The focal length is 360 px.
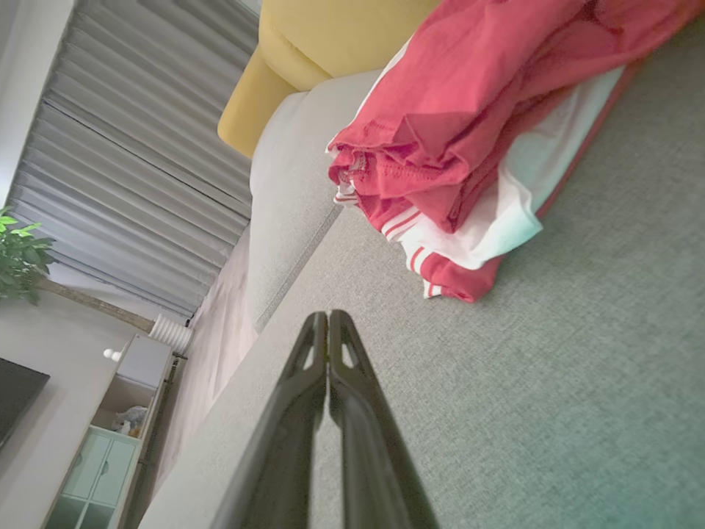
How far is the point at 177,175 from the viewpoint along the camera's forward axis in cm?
334.6

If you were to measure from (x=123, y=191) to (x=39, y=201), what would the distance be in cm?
77.0

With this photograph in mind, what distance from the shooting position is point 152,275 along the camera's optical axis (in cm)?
364.1

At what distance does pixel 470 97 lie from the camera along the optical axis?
147mm

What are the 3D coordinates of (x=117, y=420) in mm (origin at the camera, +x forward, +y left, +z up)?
(2326, 1644, -1092)

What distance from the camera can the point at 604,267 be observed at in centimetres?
14.4

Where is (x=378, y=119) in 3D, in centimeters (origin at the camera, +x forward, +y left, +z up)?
(20.0, -1.3, 7.7)

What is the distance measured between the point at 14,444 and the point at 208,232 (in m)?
2.291

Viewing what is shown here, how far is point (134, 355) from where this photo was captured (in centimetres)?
257.2

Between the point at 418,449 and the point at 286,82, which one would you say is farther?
the point at 286,82

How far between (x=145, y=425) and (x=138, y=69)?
2.824 metres

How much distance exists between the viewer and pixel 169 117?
315.7 cm

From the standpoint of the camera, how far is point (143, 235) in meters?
3.478

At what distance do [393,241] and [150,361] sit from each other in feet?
9.746

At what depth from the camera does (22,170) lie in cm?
302.8

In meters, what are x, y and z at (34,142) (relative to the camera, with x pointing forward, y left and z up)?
(2.979, 2.769, 1.073)

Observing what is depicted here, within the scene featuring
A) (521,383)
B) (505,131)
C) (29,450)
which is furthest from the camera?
(29,450)

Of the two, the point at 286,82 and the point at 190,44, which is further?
the point at 190,44

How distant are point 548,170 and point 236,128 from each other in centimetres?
276.3

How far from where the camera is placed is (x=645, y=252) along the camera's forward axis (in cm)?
13.6

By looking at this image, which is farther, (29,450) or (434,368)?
(29,450)

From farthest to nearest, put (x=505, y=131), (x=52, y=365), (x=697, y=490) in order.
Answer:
(x=52, y=365) > (x=505, y=131) > (x=697, y=490)

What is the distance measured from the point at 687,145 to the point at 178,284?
411.9 cm
